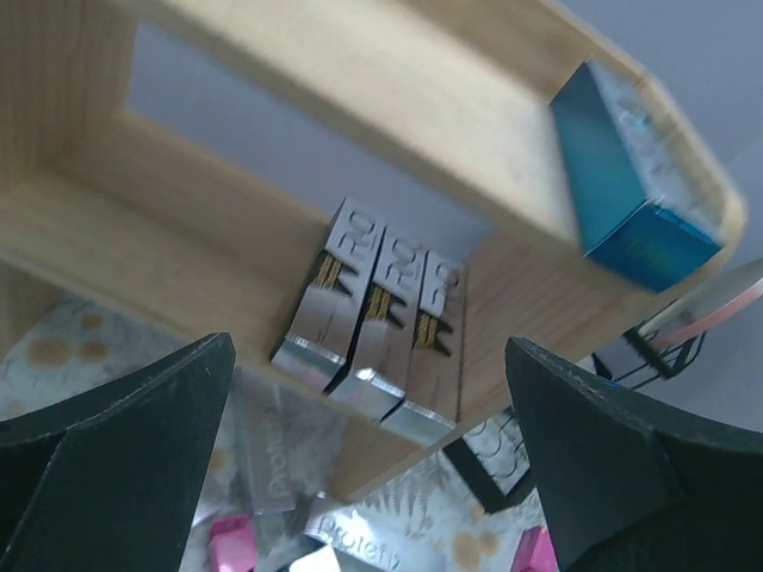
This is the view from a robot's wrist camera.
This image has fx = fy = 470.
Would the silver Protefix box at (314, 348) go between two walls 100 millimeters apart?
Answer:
Yep.
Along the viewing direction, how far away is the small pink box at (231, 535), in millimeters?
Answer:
438
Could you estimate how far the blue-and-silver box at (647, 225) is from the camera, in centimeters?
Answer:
21.2
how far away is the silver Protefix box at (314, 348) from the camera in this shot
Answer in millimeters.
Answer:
335
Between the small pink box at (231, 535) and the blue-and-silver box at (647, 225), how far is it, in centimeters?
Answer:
43.1
